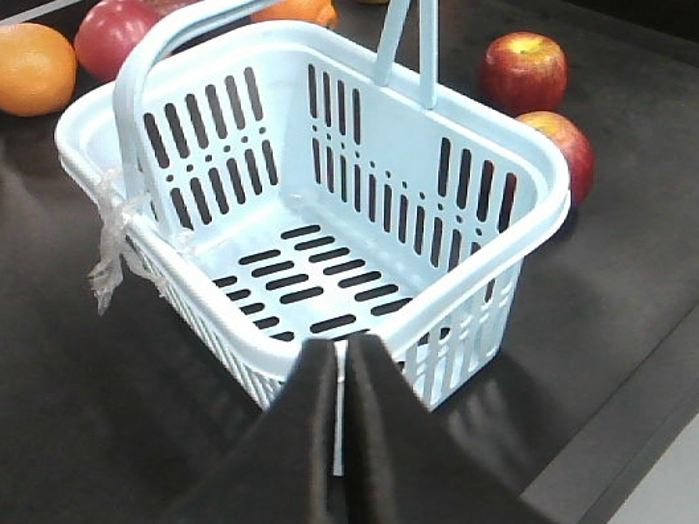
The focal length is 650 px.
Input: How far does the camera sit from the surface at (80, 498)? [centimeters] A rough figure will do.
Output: 39 centimeters
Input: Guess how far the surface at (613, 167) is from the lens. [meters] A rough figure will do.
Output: 0.55 meters
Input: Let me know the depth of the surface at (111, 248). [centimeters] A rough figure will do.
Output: 34 centimeters
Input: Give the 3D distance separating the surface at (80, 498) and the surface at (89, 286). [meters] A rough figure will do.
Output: 0.17 meters
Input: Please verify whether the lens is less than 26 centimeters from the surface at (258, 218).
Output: no
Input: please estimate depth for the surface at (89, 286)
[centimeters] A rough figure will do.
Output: 51 centimeters
